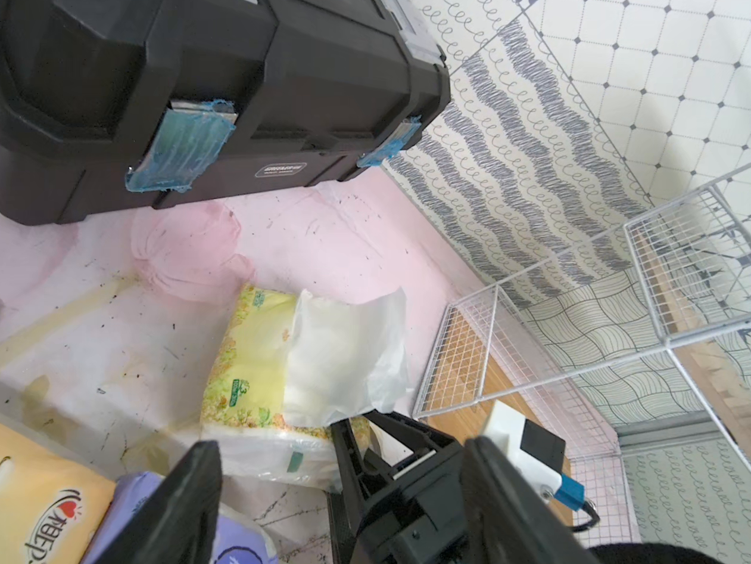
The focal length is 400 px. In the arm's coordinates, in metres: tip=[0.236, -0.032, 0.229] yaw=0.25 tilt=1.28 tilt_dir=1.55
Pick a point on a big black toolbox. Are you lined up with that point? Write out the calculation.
Big black toolbox: at (180, 42)
Where the gripper would land if lowered straight down: (81, 539)
Error right in the image ~ -0.067 m (measured in the arm's xy plane; from this camera angle, the point appears right of the landing spot)
Error up in the image ~ 0.162 m
Image right, in the arm's axes = (cos(yaw), sin(yaw)) = (cos(0.25), sin(0.25)) = (0.969, 0.247)
Image up, in the arm's axes = (-sin(yaw), cos(yaw)) = (-0.247, 0.969)
Move = error right * image right + error up * image up = -0.067 * (0.969, 0.247) + 0.162 * (-0.247, 0.969) = (-0.105, 0.140) m
Goal = tip + move = (0.236, -0.032) + (-0.105, 0.140) = (0.131, 0.108) m
Length of the move = sqrt((-0.105)**2 + 0.140**2) = 0.175 m
Lined up (within 0.02 m)? 0.175 >= 0.02, so no
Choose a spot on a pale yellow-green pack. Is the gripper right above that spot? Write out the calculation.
Pale yellow-green pack: at (266, 375)
Where the gripper would land if lowered straight down: (81, 539)
Error right in the image ~ 0.051 m
Error up in the image ~ 0.072 m
Image right, in the arm's axes = (cos(yaw), sin(yaw)) = (cos(0.25), sin(0.25)) = (0.969, 0.247)
Image up, in the arm's axes = (-sin(yaw), cos(yaw)) = (-0.247, 0.969)
Move = error right * image right + error up * image up = 0.051 * (0.969, 0.247) + 0.072 * (-0.247, 0.969) = (0.032, 0.082) m
Goal = tip + move = (0.236, -0.032) + (0.032, 0.082) = (0.268, 0.050) m
Length of the move = sqrt(0.032**2 + 0.082**2) = 0.088 m
Lined up (within 0.02 m)? 0.088 >= 0.02, so no
